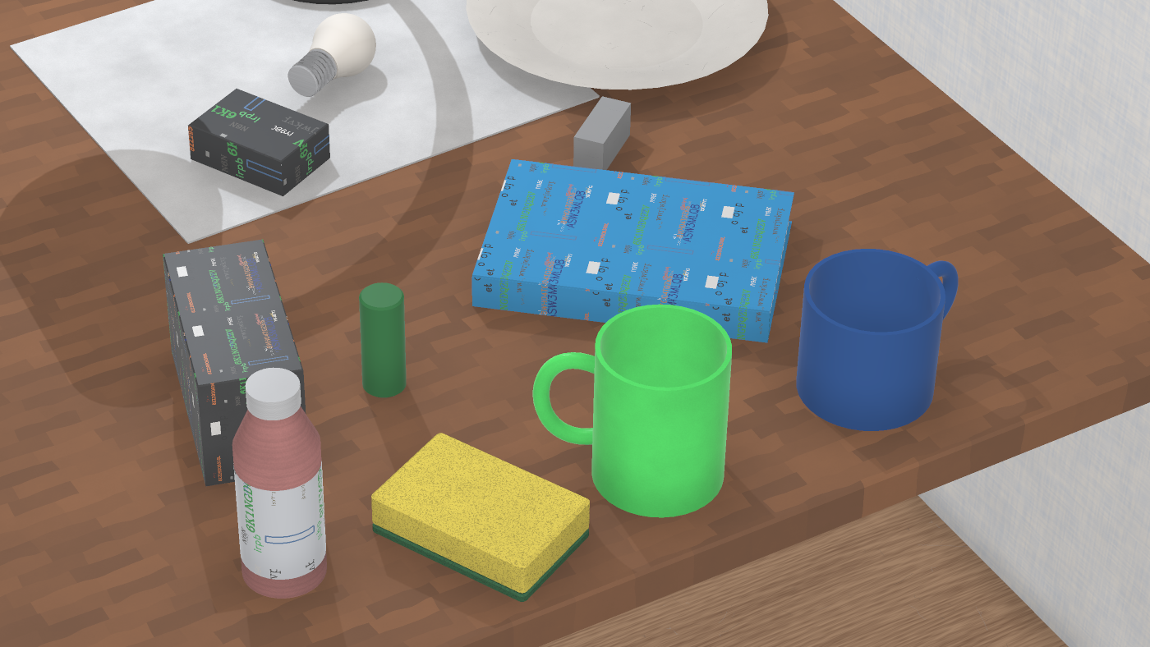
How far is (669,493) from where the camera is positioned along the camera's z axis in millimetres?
1695

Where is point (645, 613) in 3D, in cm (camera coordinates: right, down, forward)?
(6.1, 25.4, 250.9)

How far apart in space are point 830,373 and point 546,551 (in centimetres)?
22.7

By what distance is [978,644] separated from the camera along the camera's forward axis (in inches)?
97.87

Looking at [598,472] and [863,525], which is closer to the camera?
[598,472]

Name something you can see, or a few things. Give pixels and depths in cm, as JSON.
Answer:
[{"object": "mug", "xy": [650, 425], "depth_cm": 166.2}]

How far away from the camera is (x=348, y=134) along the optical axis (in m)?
2.009

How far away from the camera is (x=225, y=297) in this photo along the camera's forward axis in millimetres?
1736

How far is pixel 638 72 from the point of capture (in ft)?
6.760

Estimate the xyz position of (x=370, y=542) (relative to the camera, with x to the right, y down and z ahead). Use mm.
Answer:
(-120, 129, 1685)

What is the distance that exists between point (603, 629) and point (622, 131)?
638mm

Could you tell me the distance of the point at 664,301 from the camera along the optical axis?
183.1cm

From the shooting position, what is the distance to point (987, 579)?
2551mm

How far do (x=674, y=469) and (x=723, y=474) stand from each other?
54 millimetres

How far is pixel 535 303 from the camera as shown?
185.1cm

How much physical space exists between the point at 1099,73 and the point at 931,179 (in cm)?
27.6

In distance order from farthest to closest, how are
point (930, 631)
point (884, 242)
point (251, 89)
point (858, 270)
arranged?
point (930, 631)
point (251, 89)
point (884, 242)
point (858, 270)

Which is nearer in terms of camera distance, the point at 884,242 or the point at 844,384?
the point at 844,384
